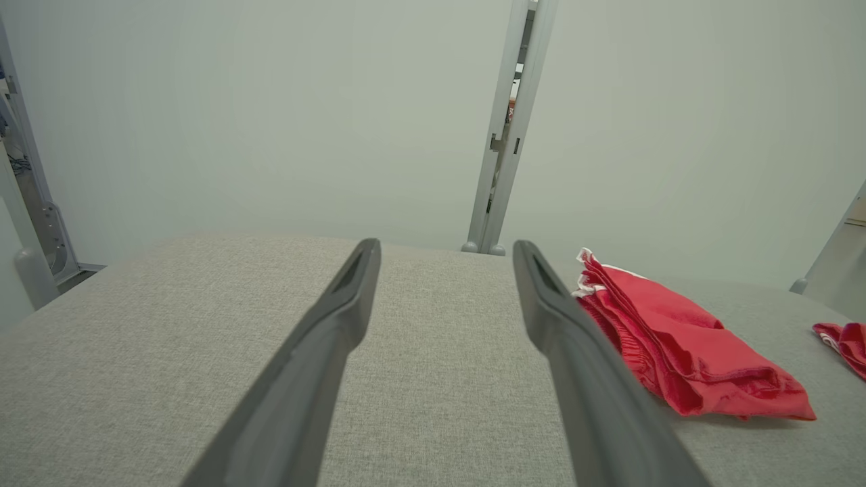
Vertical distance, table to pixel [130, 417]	0 mm
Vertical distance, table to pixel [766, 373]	34 mm
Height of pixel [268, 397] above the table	164 mm
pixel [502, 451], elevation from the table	0 mm
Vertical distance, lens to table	217 mm
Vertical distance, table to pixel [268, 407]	164 mm
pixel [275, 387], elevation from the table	164 mm
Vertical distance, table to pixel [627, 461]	166 mm
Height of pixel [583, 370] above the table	167 mm
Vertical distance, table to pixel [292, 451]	159 mm
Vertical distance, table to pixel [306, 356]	165 mm
